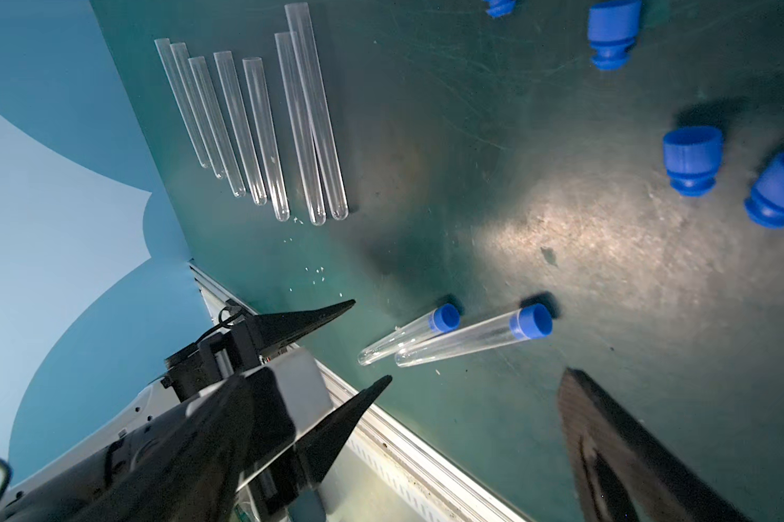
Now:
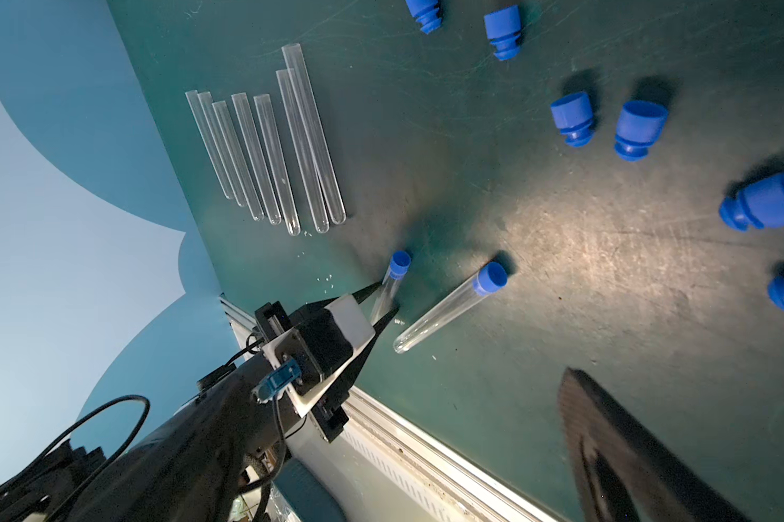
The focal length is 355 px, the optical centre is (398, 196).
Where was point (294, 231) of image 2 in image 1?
[281, 216]
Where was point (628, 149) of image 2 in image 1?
[767, 213]
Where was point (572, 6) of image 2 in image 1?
[720, 13]
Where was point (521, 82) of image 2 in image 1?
[617, 99]
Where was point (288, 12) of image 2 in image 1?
out of view
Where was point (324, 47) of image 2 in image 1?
[340, 11]
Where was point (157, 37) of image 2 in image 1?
out of view
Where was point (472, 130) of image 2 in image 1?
[533, 145]
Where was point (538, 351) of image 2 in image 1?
hidden
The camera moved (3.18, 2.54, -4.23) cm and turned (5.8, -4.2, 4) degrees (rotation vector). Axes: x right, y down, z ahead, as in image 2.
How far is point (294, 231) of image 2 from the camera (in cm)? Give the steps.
Match in image 1: (281, 216)
Lens distortion: small
Without the rotation = (281, 216) rotated by (-5.8, 4.2, -4) degrees = (311, 259)
Shift in y = 259 − 231 = 28 px
Pixels from centre = 259 − 196 = 63 px
Depth = (focal length × move down − pixels from centre × move ahead) ÷ shift = (355 × 2.54 − 63 × (-4.23)) ÷ 28 = (901.7 − (-266.49)) ÷ 28 = 1168.19 ÷ 28 = 41.7 cm
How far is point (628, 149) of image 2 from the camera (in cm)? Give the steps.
Match in image 1: (767, 213)
Lens distortion: small
Without the rotation = (767, 213) rotated by (-5.8, 4.2, -4) degrees = (830, 223)
Shift in x = 830 − 628 = 202 px
Pixels from centre = 830 − 398 = 432 px
Depth = (focal length × move right − pixels from centre × move ahead) ÷ shift = (355 × 3.18 − 432 × (-4.23)) ÷ 202 = (1128.9 − (-1827.36)) ÷ 202 = 2956.26 ÷ 202 = 14.6 cm
